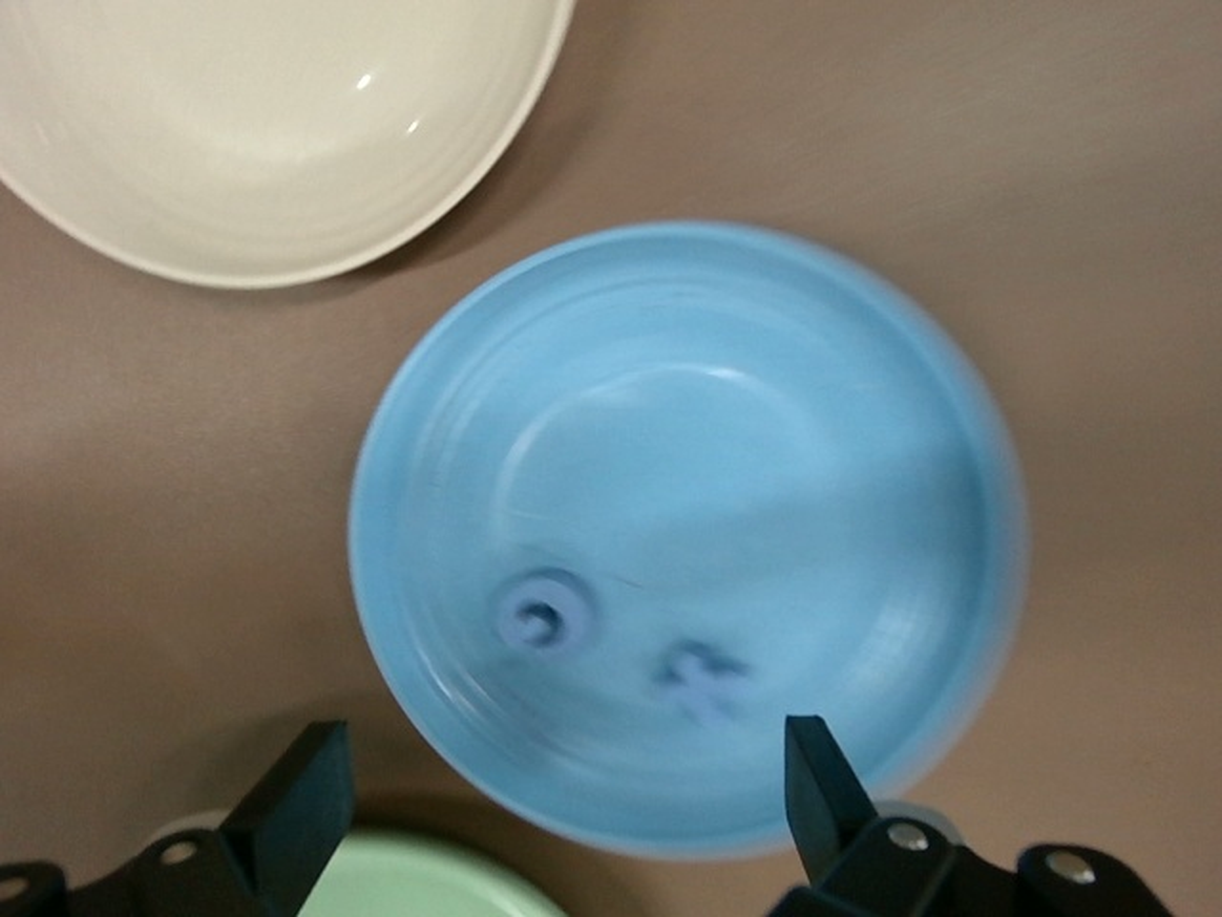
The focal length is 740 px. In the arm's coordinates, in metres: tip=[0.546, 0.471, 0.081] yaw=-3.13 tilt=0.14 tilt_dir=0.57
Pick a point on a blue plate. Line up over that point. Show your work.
Blue plate: at (764, 365)
Where the gripper would land: (609, 594)
Error right in the picture ≈ 0.049 m
Error up in the picture ≈ 0.074 m
Picture right, in the arm's axes = (cos(yaw), sin(yaw)) = (cos(-3.13), sin(-3.13)) = (-1.000, -0.012)
Picture up, in the arm's axes = (-sin(yaw), cos(yaw)) = (0.012, -1.000)
Move = error right * picture right + error up * picture up = 0.049 * (-1.000, -0.012) + 0.074 * (0.012, -1.000) = (-0.048, -0.075) m
Goal = tip + move = (0.546, 0.471) + (-0.048, -0.075) = (0.498, 0.396) m
Distance to move = sqrt((-0.048)^2 + (-0.075)^2) = 0.089 m
Already lined up (within 0.02 m)? 0.089 >= 0.02, so no
